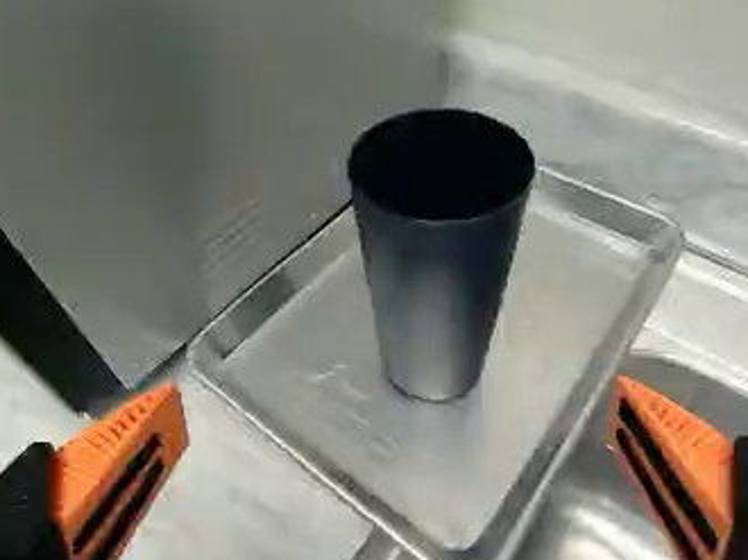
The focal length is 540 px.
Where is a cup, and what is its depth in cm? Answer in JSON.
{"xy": [440, 273], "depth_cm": 24.8}
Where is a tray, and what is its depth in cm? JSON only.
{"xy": [531, 327], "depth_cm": 38.9}
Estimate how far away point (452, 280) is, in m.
0.252
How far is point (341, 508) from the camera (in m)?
0.310
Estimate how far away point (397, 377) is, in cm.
34.6
